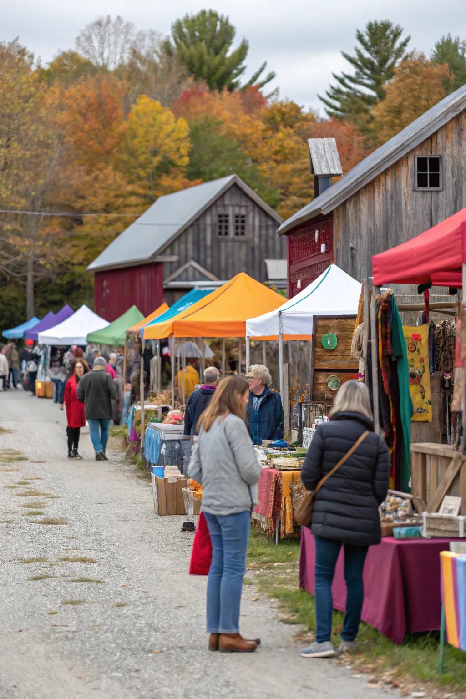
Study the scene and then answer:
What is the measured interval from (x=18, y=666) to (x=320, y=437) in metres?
2.34

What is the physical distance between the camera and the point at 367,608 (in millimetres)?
6652

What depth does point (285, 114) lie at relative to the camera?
5103 centimetres

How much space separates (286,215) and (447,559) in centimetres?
4508

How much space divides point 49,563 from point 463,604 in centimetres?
488

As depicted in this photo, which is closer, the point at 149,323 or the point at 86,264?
the point at 149,323

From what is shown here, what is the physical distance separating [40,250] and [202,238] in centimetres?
1482

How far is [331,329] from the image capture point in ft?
38.5

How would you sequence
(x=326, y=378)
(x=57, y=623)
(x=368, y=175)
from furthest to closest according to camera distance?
(x=368, y=175) → (x=326, y=378) → (x=57, y=623)

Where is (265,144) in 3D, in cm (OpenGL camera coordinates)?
(172, 1063, -5166)

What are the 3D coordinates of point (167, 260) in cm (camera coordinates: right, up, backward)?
(-253, 342, -3819)

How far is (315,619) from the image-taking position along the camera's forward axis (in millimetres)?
6734

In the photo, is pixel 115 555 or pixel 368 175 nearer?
pixel 115 555

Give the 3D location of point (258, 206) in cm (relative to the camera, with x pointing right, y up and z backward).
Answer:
(103, 573, -3988)

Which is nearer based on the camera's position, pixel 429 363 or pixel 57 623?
pixel 57 623

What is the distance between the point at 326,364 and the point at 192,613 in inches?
191

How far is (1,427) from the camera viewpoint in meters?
23.4

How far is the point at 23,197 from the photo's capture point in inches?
1950

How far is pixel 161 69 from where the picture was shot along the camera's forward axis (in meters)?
65.3

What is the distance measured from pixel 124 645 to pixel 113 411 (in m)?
10.8

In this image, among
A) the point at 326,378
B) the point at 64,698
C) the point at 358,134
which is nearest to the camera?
the point at 64,698

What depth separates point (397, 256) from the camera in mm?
7672

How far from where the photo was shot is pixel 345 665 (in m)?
6.06
